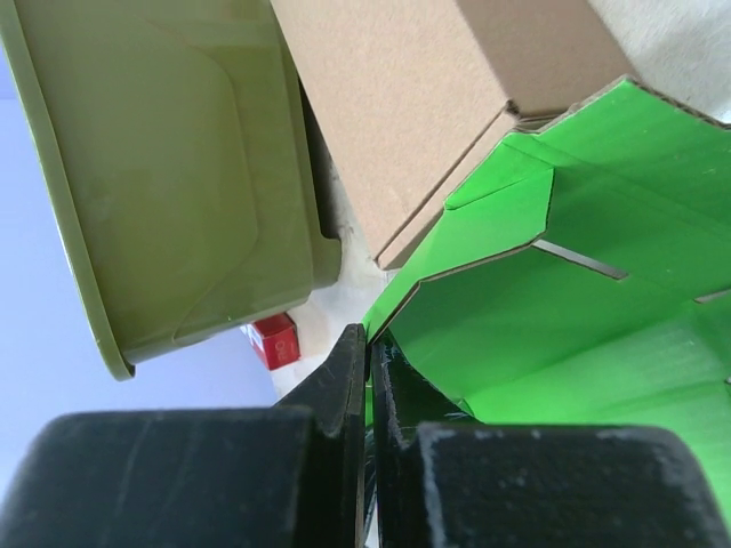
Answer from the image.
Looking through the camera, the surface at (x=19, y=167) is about 67 cm away.
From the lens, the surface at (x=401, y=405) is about 8 cm away.
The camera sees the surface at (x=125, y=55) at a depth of 24 cm.
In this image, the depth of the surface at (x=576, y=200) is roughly 10 cm.
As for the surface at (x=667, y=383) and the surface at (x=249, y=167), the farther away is the surface at (x=249, y=167).
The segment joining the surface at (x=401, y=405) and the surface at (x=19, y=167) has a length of 82 cm.
